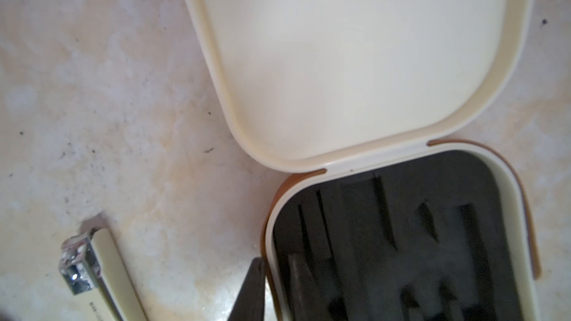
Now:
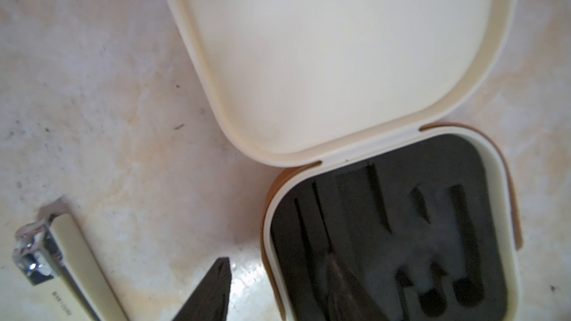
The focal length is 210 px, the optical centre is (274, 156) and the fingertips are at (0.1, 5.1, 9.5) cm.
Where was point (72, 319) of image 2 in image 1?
out of view
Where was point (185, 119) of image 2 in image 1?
[215, 143]
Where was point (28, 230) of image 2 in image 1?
[73, 242]
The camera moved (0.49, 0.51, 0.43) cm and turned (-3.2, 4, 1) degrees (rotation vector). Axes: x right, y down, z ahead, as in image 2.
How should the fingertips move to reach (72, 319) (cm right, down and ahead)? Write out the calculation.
In image 1: out of view, so can't triangulate
Depth by eye ~ 10.4 cm
Right of the camera ~ -10.1 cm
Down from the camera ~ 7.6 cm
From the fingertips = (right, down, depth) - fingertips = (-10.1, 7.6, 10.4) - (0.1, 5.1, 9.5) = (-10.2, 2.5, 0.9) cm
Between the fingers? no
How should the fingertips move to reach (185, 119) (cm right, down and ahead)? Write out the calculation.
In image 1: (215, 143)
Lens distortion: small
With the camera's turn undone = (215, 143) rotated by (3.2, -4, -1) degrees = (198, 132)
Parallax in x = 198 - 185 = 13 px
Pixels from centre = 198 - 274 = -76 px
Depth = (focal length * move right - pixels from centre * move ahead) / parallax = (210 * 0.49 - (-76) * 0.43) / 13 = (102.9 - (-32.68)) / 13 = 135.58 / 13 = 10.4 cm
Right of the camera ~ -4.5 cm
Down from the camera ~ -1.7 cm
From the fingertips = (right, down, depth) - fingertips = (-4.5, -1.7, 10.4) - (0.1, 5.1, 9.5) = (-4.6, -6.8, 0.9) cm
Between the fingers? no
